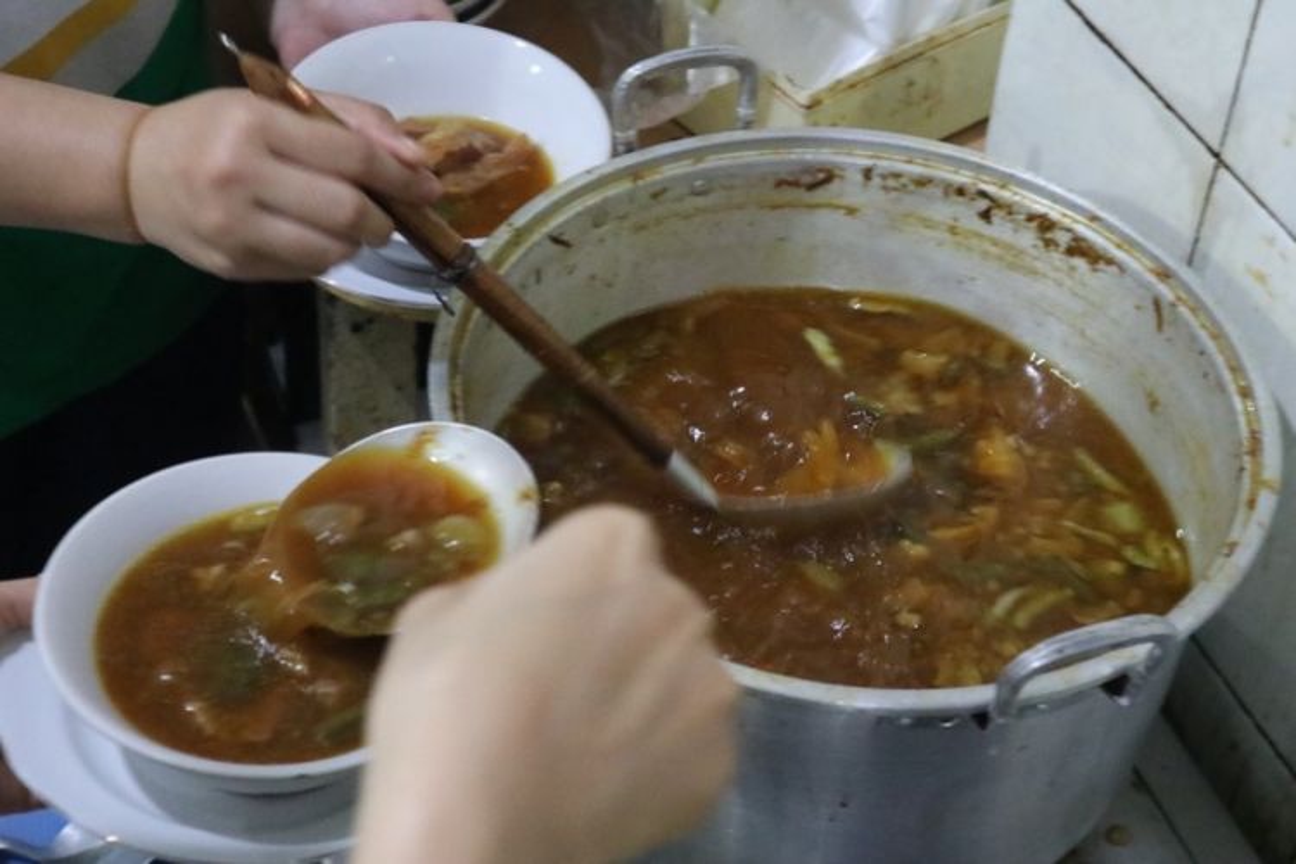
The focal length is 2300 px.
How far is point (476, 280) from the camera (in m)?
1.039
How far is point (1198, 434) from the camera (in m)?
1.145
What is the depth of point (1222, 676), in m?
1.235
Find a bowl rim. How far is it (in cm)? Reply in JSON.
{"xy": [123, 724], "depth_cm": 95.6}
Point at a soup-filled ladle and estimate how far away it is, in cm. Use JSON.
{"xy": [564, 356], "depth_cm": 106.0}
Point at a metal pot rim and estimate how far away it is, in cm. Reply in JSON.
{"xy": [1023, 190], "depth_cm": 119.1}
